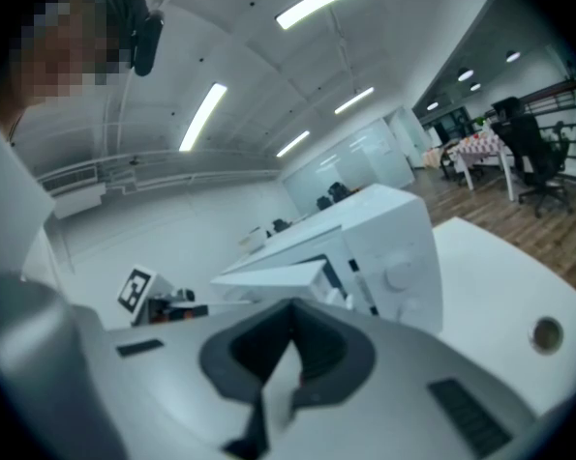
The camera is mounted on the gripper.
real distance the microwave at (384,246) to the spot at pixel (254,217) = 4.20 metres
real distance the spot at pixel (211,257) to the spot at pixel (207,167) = 2.26 metres
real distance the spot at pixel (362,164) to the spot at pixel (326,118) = 2.02 metres
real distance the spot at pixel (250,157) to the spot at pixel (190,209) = 2.84 metres
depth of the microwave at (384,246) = 0.15 metres
